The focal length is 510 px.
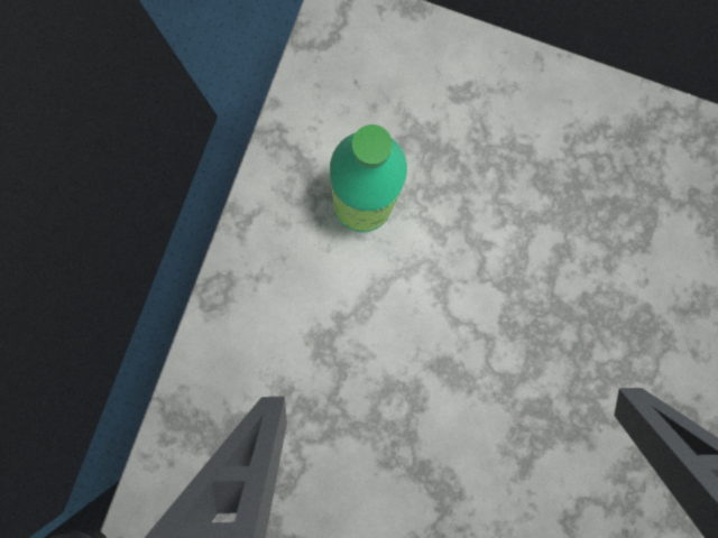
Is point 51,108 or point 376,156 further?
point 51,108

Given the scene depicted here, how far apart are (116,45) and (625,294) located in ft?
2.94

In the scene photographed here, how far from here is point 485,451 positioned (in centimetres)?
57.8

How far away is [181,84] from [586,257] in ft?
3.22

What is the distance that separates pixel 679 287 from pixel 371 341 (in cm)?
36.6

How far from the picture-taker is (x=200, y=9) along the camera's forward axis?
148.3 cm

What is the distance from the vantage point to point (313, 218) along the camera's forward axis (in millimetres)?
593

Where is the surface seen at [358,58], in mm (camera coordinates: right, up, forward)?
(-1, 252, 609)

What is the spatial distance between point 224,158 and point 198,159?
0.242ft

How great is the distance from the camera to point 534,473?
0.58 metres

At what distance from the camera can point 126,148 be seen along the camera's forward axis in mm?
1038

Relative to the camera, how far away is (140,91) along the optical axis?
101.7cm

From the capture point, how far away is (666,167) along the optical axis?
608 mm

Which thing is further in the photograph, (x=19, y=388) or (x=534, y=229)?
(x=19, y=388)

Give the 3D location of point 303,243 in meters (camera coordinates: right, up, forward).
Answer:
(-0.064, 0.029, 0.591)

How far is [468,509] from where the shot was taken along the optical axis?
57.2cm

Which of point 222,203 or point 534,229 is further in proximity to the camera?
point 222,203
